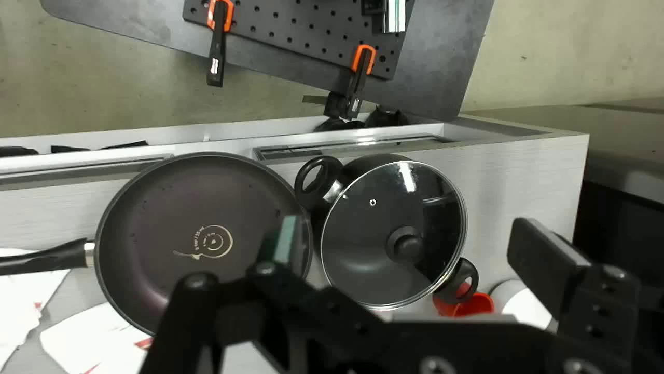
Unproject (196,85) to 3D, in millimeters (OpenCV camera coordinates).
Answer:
(-485, -367, 1359)

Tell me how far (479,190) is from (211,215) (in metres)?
0.49

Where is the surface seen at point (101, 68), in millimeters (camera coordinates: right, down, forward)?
(-771, -401, 1272)

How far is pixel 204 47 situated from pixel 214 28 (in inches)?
1.36

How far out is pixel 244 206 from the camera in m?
0.61

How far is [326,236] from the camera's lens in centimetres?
54.3

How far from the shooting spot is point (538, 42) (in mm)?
1631

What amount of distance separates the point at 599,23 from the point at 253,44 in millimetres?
1813

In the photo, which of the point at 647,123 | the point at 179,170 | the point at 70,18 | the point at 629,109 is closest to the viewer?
the point at 70,18

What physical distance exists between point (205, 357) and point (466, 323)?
64 mm

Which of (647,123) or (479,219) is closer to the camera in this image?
(479,219)

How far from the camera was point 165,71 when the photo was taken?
4.340ft

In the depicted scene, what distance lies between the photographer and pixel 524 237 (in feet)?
0.50

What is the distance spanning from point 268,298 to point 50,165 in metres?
0.98

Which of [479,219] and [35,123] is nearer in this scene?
[479,219]

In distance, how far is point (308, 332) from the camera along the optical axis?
9.4 centimetres

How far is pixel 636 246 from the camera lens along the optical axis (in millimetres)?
745

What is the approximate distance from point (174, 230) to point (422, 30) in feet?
1.61

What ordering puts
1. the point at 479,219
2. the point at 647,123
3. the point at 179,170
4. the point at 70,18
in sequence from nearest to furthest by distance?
the point at 70,18 < the point at 179,170 < the point at 479,219 < the point at 647,123

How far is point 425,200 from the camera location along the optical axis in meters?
0.59

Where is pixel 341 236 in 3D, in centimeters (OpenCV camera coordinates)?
(1.3, 7.1, 56.4)

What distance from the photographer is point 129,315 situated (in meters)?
0.55
